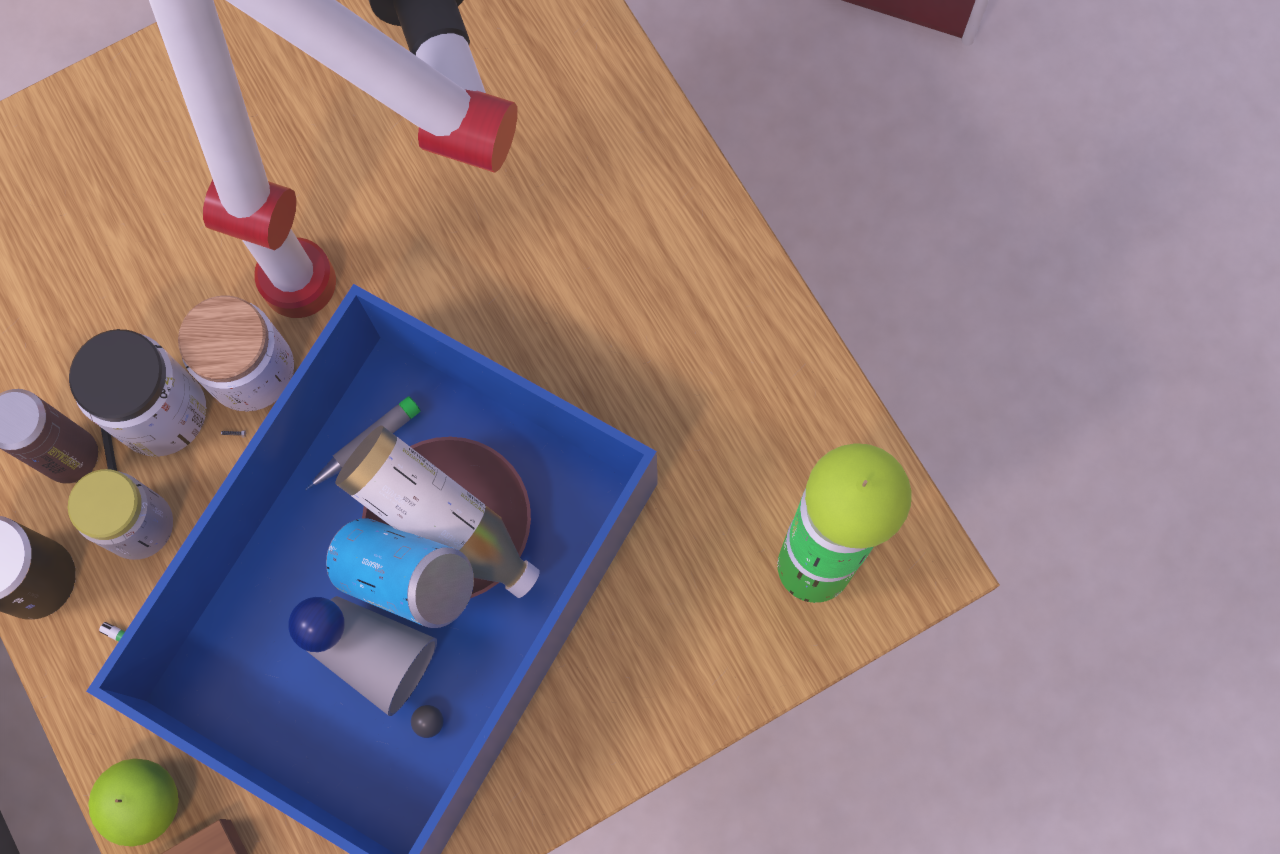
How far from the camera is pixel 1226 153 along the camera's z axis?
7.195 feet

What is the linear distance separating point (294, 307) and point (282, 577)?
247 millimetres

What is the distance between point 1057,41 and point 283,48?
1.19 metres

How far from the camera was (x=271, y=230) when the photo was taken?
128.5cm

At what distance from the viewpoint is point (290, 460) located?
1.40 meters

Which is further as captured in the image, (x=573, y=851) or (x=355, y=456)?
(x=573, y=851)

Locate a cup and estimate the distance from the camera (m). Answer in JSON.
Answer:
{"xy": [378, 656], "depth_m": 1.310}

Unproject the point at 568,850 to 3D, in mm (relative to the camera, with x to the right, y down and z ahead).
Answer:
(-90, 531, 1967)

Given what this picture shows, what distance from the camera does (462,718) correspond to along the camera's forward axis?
1.37 metres

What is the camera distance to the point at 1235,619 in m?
2.02

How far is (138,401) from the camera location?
1318 millimetres

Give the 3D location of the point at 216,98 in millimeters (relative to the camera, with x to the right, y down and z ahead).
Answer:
(-307, -238, 1139)

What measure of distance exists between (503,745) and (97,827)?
0.34m

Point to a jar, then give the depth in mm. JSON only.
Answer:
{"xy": [120, 514], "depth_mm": 1322}

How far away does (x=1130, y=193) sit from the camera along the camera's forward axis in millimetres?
2180

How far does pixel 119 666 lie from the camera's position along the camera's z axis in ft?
4.20

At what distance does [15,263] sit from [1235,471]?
1515mm

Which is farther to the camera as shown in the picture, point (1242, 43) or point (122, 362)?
point (1242, 43)

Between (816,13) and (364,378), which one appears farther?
(816,13)
